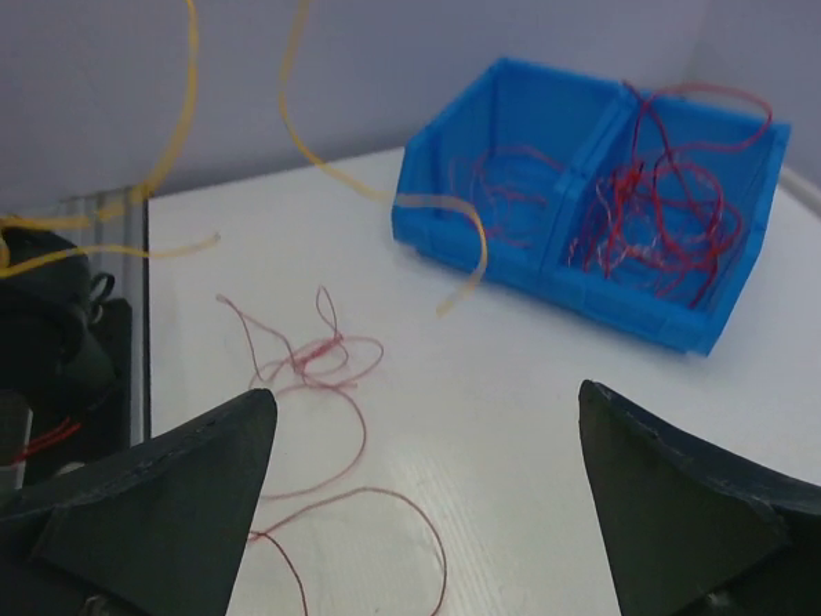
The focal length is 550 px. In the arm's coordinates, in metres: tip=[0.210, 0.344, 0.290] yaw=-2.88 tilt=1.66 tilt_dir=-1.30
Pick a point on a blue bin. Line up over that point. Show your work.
Blue bin: pixel (589, 196)
Going straight down, the gripper lands: below the picture
Gap right in the picture ≈ 0.135 m
Gap up in the picture ≈ 0.324 m
Picture right, in the arm's axes = (cos(yaw), sin(yaw)) = (cos(-2.88), sin(-2.88)) = (-0.966, -0.259)
Picture up, in the arm's axes = (-sin(yaw), cos(yaw)) = (0.259, -0.966)
Move = gap right * picture right + gap up * picture up = 0.135 * (-0.966, -0.259) + 0.324 * (0.259, -0.966) = (-0.046, -0.348) m
Target = tip + move = (0.210, 0.344) + (-0.046, -0.348) = (0.164, -0.004) m
Distance to move = sqrt((-0.046)^2 + (-0.348)^2) = 0.351 m
Lined up before the move (within 0.02 m)? 0.351 >= 0.02, so no
